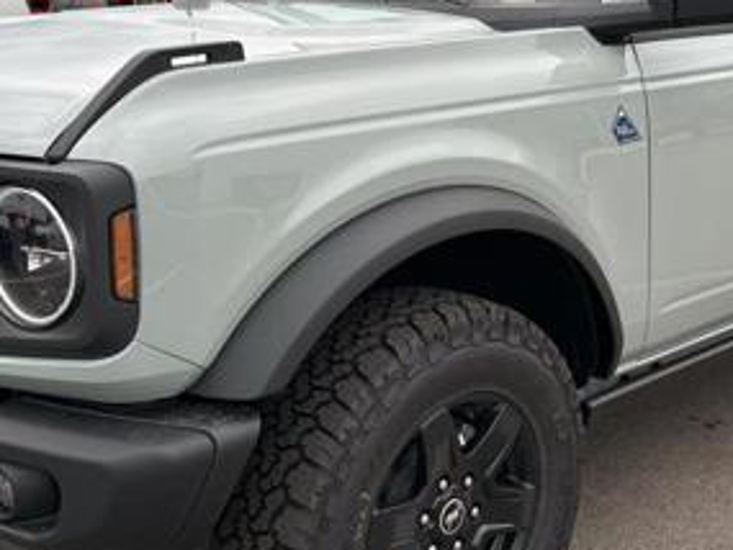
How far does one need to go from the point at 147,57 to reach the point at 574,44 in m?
1.05

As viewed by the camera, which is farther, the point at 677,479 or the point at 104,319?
the point at 677,479

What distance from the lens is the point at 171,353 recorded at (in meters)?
2.06

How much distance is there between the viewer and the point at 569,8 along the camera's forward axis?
2.71 m

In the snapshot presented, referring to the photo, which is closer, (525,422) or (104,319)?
(104,319)

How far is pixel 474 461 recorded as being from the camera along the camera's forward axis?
255 centimetres

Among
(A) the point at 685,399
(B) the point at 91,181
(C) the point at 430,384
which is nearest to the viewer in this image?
(B) the point at 91,181

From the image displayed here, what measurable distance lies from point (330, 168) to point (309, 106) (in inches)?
4.6

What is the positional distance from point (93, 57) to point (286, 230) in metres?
0.50

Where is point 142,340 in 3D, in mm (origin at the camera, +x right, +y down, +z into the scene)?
(-365, 106, 2029)

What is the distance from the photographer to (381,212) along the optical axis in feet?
7.63

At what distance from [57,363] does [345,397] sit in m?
0.52

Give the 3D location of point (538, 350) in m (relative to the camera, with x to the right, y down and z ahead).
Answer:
(0.36, 0.16, 2.57)

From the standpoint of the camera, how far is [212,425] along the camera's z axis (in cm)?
211

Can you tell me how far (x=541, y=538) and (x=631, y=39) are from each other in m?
1.14

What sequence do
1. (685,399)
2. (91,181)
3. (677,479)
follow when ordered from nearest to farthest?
(91,181) < (677,479) < (685,399)

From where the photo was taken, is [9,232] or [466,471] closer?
[9,232]

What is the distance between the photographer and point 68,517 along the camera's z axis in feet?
6.76

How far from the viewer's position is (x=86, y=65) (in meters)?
2.21

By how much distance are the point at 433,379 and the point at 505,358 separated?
0.67 ft

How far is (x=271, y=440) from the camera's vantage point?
226 cm

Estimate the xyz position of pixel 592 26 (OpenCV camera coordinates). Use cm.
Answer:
(50, -55, 269)

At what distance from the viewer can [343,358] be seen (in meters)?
2.30
